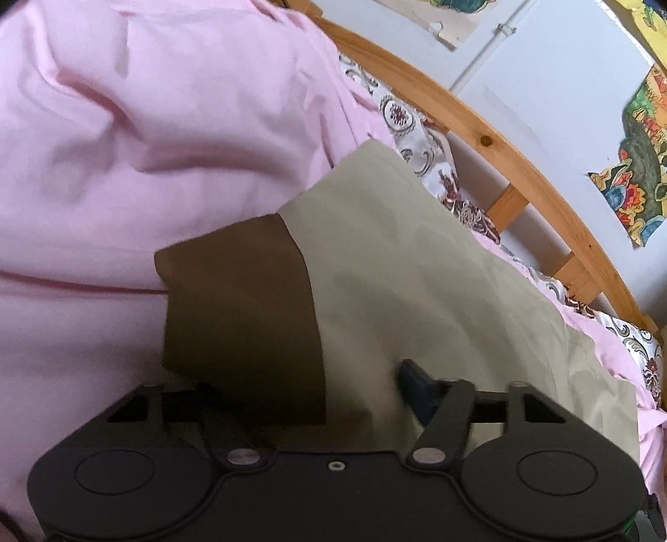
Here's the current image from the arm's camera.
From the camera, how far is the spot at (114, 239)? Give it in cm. 12.1 centimeters
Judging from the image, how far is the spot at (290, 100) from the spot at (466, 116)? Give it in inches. 14.3 inches
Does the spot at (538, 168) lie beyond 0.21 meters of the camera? Yes
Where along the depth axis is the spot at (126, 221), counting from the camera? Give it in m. 0.130 meters
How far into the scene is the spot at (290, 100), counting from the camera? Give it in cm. 21.2 centimeters
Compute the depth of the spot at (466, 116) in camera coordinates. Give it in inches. 17.5 inches
